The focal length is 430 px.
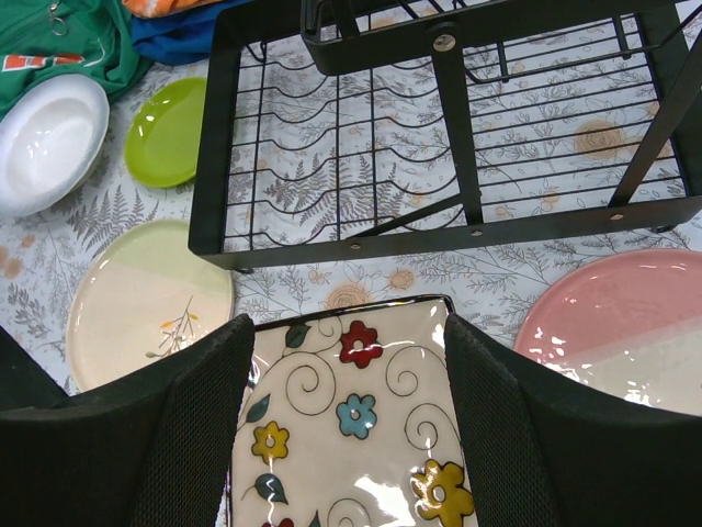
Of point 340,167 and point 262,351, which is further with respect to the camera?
point 340,167

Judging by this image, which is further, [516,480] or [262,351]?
[262,351]

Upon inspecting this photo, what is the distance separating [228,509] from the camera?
356 mm

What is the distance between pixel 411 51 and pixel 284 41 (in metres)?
0.390

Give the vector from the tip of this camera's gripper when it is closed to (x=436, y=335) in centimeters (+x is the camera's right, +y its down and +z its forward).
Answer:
(7.0, 3.5, 20.2)

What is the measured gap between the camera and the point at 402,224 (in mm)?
328

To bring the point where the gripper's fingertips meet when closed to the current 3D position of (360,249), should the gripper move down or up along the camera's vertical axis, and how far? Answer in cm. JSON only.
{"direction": "up", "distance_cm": 3.5}

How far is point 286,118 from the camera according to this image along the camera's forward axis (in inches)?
18.27

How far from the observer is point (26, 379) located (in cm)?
48.9

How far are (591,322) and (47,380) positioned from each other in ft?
1.815

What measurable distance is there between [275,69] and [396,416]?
1.292ft

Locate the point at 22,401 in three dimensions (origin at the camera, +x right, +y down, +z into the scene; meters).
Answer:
(-0.372, 0.150, 0.481)

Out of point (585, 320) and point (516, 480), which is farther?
point (585, 320)

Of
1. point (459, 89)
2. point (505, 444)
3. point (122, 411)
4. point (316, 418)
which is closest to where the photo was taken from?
point (122, 411)

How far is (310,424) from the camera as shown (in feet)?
1.194

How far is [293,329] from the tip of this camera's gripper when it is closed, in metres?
0.247

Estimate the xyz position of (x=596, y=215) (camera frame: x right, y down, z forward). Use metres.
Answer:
(0.175, -0.038, 0.306)

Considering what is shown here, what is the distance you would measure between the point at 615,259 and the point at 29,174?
69.6 cm

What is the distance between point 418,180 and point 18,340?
0.505 metres

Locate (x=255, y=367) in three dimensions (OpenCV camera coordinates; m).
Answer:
(-0.088, 0.090, 0.394)

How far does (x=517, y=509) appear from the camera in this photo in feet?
0.268

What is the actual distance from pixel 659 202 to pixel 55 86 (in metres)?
0.701

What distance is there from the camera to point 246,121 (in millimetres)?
475

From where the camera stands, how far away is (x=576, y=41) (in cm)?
39.6

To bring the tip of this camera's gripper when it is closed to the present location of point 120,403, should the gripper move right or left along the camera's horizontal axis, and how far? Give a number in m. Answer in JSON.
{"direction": "left", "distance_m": 0.038}

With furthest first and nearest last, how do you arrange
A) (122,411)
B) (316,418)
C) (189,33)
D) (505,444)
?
(189,33) > (316,418) > (505,444) > (122,411)

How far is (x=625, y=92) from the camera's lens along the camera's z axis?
373 mm
